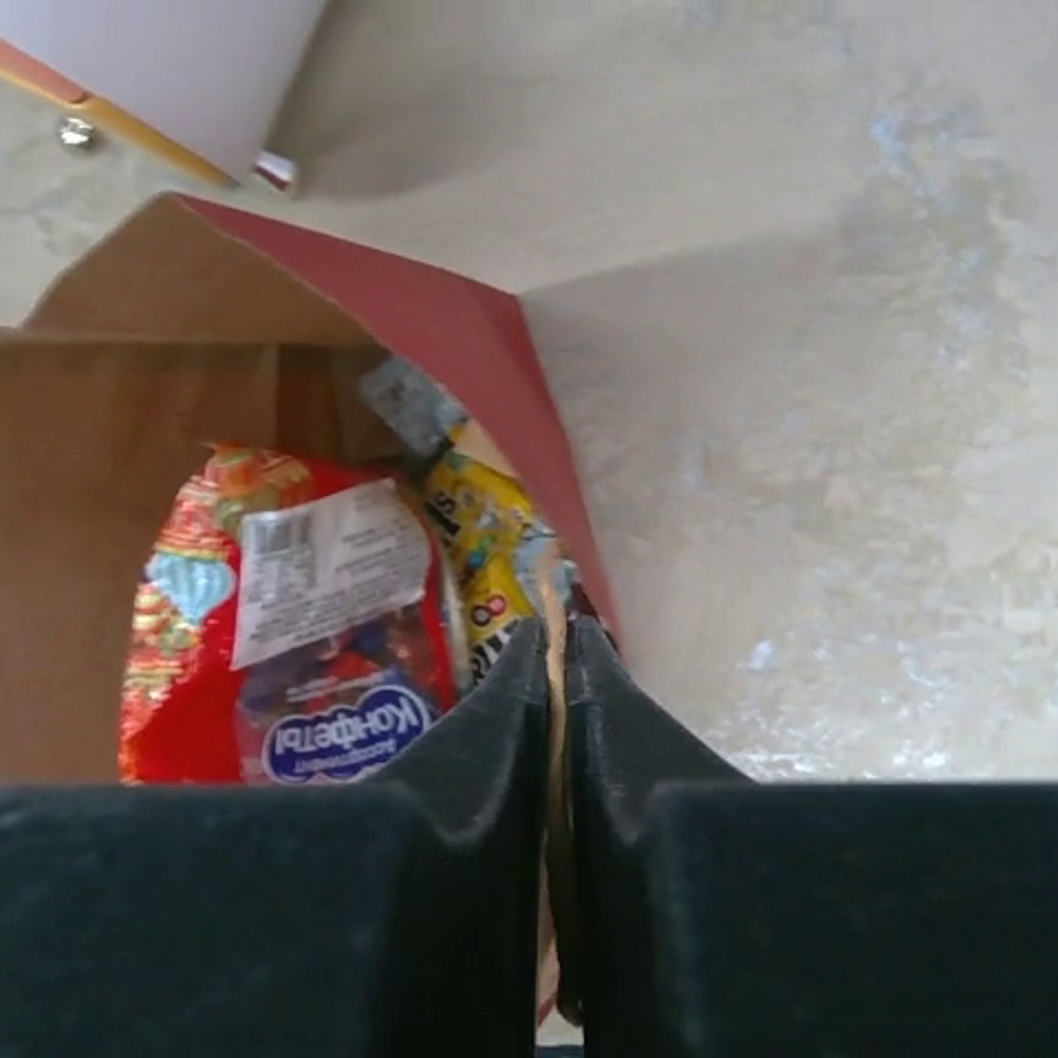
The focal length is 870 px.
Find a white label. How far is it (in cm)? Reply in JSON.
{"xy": [340, 560], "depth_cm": 33.4}
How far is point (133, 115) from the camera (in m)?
0.313
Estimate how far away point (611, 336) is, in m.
0.440
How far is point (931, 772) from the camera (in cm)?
42.2
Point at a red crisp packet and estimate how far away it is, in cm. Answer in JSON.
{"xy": [292, 651], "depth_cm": 33.7}
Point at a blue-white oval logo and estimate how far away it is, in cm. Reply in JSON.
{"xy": [340, 743], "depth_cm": 35.9}
